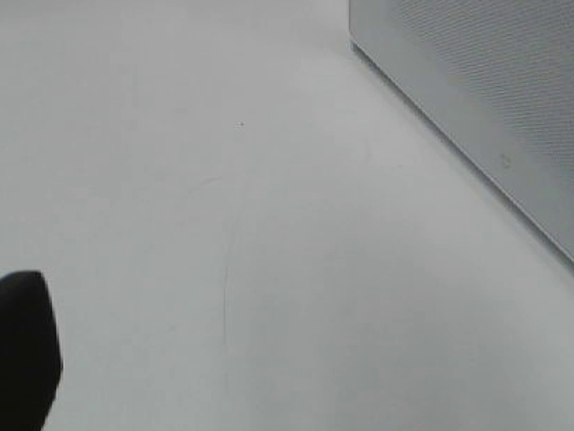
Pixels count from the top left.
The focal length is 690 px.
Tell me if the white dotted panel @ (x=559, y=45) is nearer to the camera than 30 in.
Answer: Yes
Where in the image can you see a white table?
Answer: (x=168, y=133)
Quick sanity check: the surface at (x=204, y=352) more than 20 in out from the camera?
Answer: No
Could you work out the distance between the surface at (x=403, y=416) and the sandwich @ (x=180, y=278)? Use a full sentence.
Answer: There isn't a sandwich in this view.
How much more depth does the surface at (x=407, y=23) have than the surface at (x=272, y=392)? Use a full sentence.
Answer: The range offset of the surface at (x=407, y=23) beyond the surface at (x=272, y=392) is 3.1 in.
